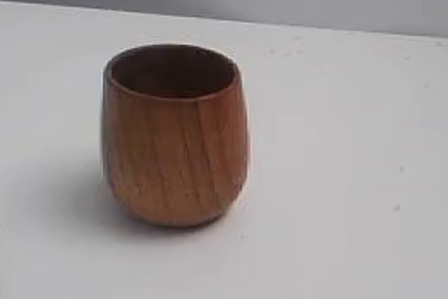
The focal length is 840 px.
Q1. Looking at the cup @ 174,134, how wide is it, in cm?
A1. 7.3

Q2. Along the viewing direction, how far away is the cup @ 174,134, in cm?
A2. 40.2

